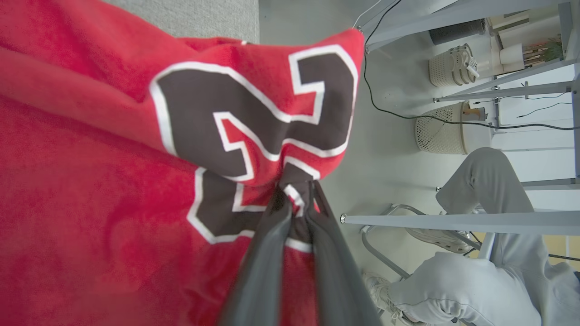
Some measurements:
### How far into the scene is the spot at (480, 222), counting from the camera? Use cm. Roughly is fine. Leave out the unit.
51

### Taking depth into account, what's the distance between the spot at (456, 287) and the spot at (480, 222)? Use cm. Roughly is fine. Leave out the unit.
16

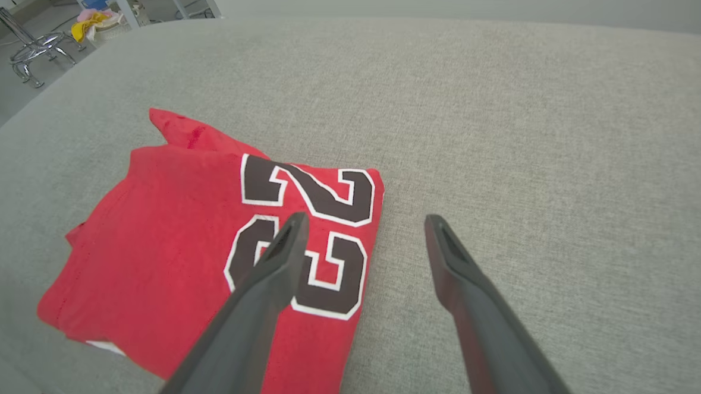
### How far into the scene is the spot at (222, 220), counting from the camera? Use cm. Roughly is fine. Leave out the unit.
17

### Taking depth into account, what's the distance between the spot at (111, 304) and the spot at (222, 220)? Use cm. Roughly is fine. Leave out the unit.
9

